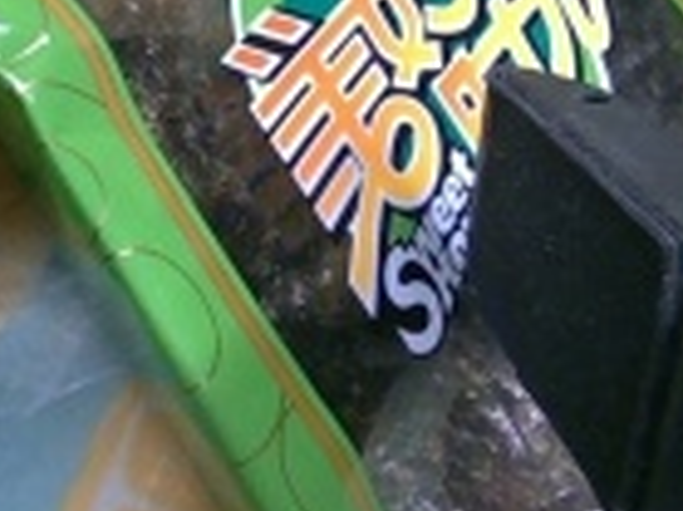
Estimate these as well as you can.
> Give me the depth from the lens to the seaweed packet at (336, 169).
0.108 metres
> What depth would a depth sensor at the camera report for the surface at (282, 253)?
0.103 metres
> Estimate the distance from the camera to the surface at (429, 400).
0.107 metres
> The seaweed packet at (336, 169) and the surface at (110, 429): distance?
0.034 metres
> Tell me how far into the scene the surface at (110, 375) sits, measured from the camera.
0.106 metres
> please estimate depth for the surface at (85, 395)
0.105 metres
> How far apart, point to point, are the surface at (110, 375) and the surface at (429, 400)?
0.031 metres
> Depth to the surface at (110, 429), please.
0.105 metres
